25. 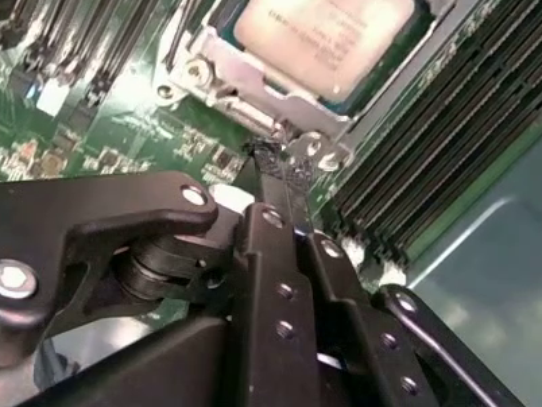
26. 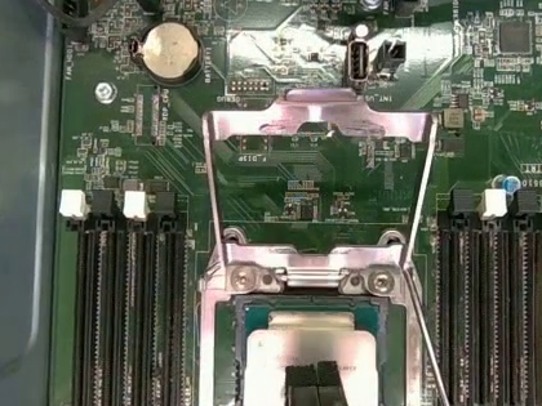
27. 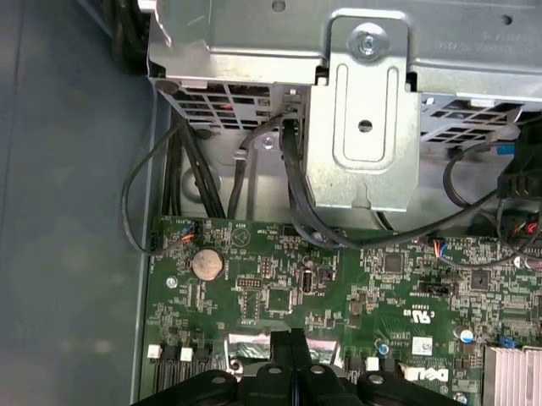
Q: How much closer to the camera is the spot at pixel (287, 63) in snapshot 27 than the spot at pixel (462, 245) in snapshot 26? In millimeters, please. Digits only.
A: 26
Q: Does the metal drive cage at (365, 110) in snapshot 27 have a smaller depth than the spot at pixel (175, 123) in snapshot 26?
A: Yes.
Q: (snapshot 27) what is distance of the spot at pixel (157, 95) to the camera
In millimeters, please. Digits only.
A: 222
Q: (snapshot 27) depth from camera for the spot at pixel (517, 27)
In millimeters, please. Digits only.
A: 145
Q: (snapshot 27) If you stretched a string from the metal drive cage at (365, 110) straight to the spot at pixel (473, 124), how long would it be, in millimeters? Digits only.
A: 86
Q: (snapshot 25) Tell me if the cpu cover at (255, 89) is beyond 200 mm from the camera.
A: No.
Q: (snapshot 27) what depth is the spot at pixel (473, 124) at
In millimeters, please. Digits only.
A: 188
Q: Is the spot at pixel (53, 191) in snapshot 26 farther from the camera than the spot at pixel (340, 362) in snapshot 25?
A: Yes.
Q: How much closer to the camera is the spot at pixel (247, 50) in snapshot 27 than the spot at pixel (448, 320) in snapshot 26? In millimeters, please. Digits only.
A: 28
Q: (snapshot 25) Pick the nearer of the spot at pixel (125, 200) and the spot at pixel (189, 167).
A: spot at pixel (125, 200)
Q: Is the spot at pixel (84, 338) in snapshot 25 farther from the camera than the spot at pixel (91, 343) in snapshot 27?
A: Yes.
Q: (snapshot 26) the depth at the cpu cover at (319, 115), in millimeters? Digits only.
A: 173
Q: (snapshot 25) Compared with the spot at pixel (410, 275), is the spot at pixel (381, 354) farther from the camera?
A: No.
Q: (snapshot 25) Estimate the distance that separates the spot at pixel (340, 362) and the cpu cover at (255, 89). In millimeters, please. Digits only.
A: 101
